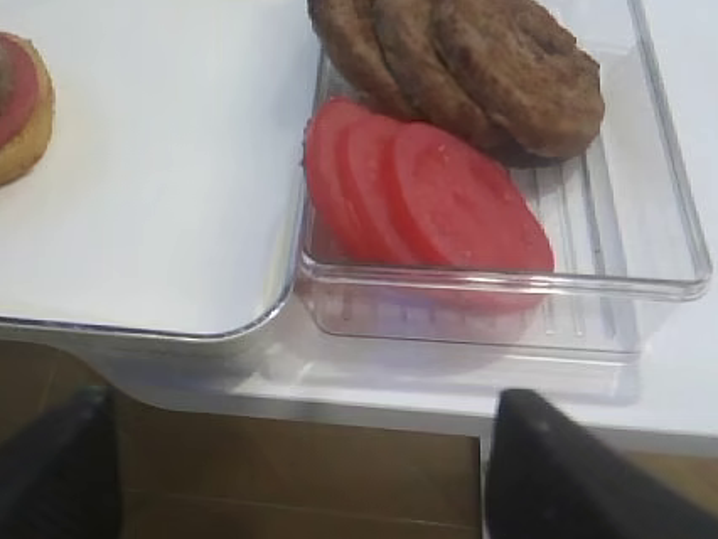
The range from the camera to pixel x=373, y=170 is 0.29 m.
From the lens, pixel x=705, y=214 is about 0.36 m away.
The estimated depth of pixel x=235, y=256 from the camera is 0.33 m.
